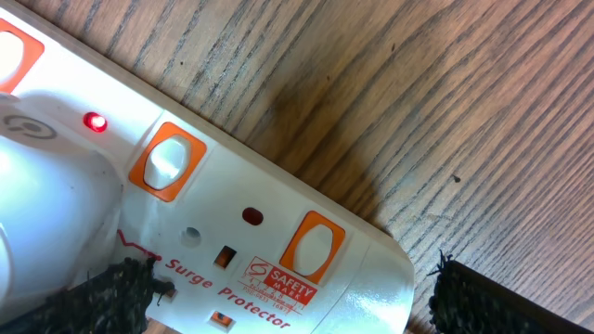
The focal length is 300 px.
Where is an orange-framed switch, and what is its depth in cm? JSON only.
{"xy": [316, 222], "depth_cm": 10.2}
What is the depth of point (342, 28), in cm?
10.6
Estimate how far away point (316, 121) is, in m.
0.114
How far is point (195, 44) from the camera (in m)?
0.107
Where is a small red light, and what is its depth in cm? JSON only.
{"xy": [96, 122], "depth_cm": 9.0}
